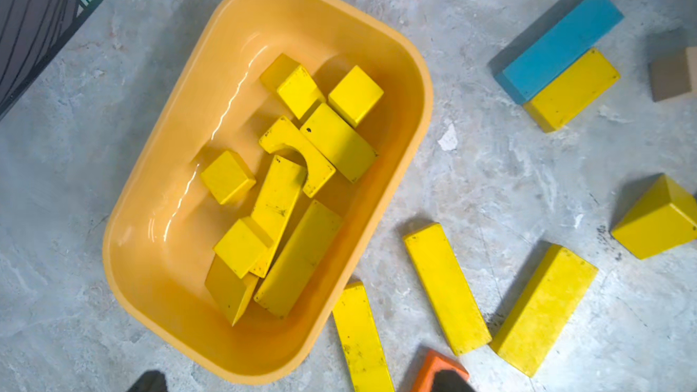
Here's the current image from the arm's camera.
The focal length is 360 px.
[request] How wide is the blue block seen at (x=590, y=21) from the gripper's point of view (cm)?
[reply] 3 centimetres
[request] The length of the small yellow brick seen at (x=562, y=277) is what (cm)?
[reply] 9 centimetres
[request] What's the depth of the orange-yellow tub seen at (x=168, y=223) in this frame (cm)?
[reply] 30 centimetres
